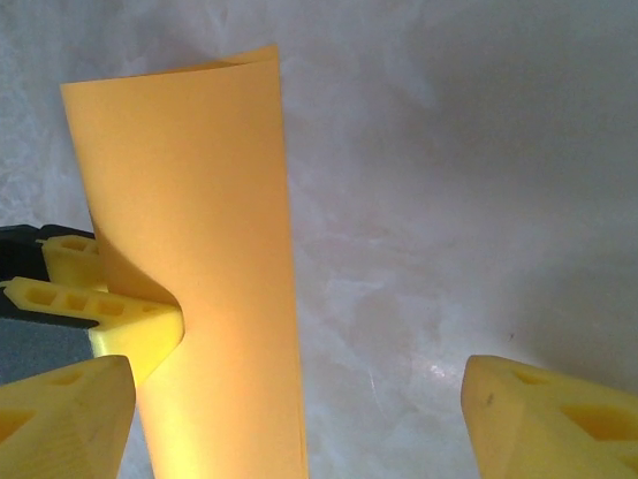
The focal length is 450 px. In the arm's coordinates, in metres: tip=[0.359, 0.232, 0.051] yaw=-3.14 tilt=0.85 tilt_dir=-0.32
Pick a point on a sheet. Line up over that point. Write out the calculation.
Sheet: pixel (198, 260)
Going straight down, the gripper lands at: (408, 319)
Gap right in the picture: about -0.080 m
Gap up in the picture: about 0.000 m
Picture right, in the arm's axes = (cos(yaw), sin(yaw)) = (cos(-3.14), sin(-3.14)) = (-1.000, -0.002)
Picture up, in the arm's axes = (-sin(yaw), cos(yaw)) = (0.002, -1.000)
Move = gap right * picture right + gap up * picture up = -0.080 * (-1.000, -0.002) + 0.000 * (0.002, -1.000) = (0.080, 0.000) m
Target = tip + move = (0.359, 0.232) + (0.080, 0.000) = (0.439, 0.232) m
Distance to move = sqrt(0.080^2 + 0.000^2) = 0.080 m
Lined up before the move (within 0.02 m)? 0.080 >= 0.02, so no
